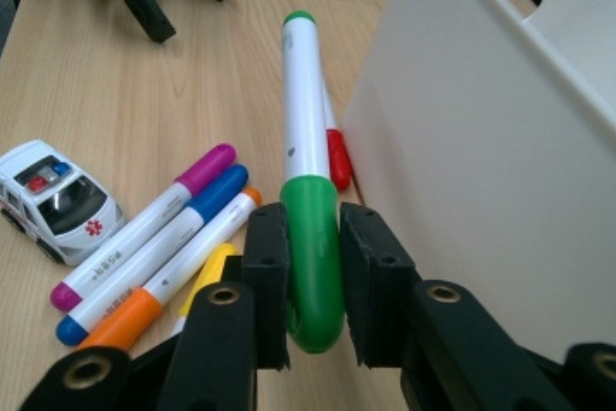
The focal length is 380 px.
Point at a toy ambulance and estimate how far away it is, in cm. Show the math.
Pixel: (59, 206)
Opposite edges: (5, 154), (98, 246)
Size in pixels = sqrt((98 - 5)^2 + (246 - 154)^2) = 131 px
Physical size: about 6.3 cm
Depth = focal length * physical size / size in pixels = 380 * 6.3 / 131 = 18.3 cm
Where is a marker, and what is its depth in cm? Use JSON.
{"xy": [92, 271], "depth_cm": 18.4}
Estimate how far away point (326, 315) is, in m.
0.091
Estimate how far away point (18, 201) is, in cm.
17.8
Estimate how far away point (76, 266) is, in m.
0.195
